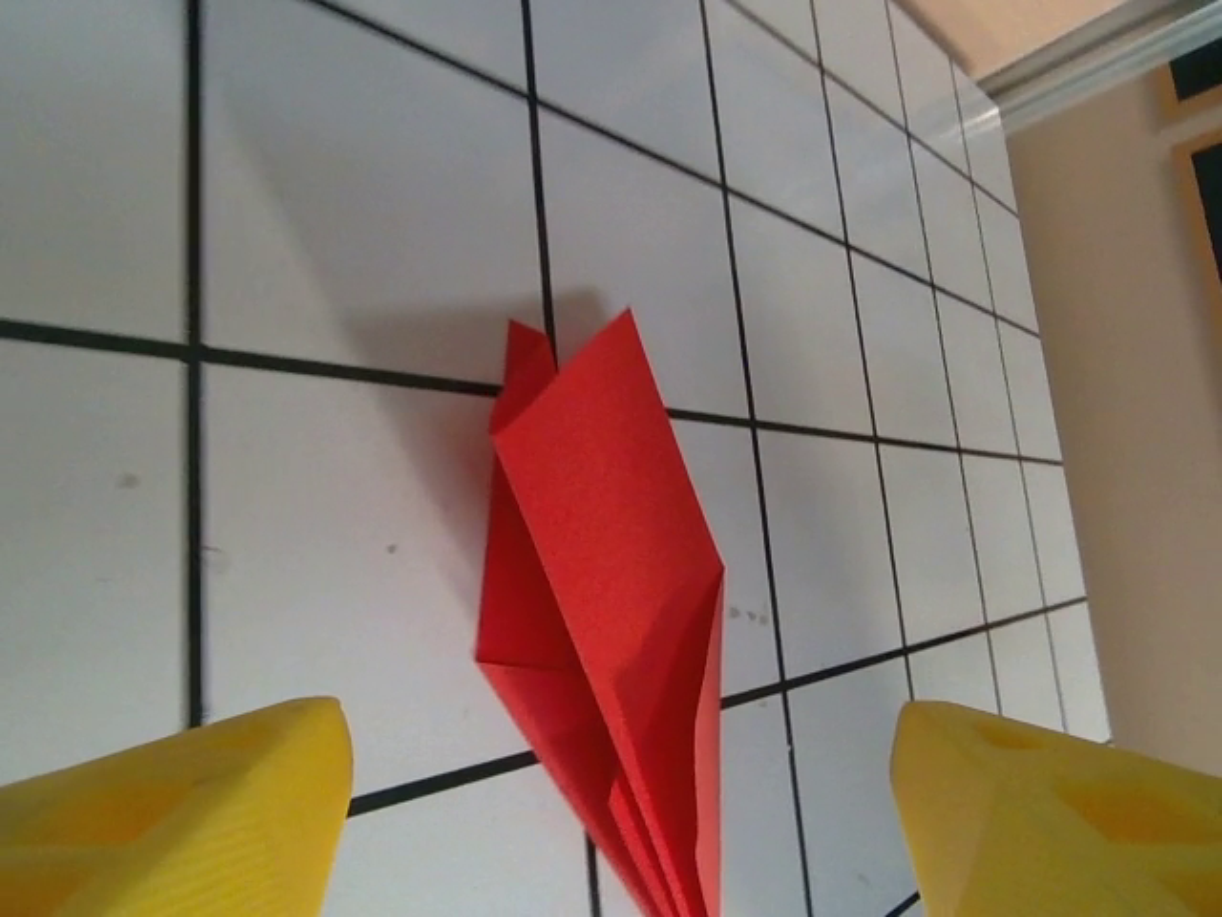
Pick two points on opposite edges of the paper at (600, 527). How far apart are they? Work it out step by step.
Physical size ≈ 14.3 cm
Opposite edges: (596, 844), (603, 328)
Size in pixels = √((603 - 596)² + (844 - 328)²) = 516 px
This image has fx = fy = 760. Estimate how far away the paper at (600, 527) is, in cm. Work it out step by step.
Distance from the camera = focal length · physical size / size in pixels = 760 · 14.3 / 516 = 21.1 cm
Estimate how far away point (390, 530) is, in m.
0.18
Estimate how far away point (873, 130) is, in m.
0.43
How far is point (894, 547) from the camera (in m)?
0.36
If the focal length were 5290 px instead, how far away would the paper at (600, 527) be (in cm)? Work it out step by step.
Distance from the camera = focal length · physical size / size in pixels = 5290 · 14.3 / 516 = 146.6 cm
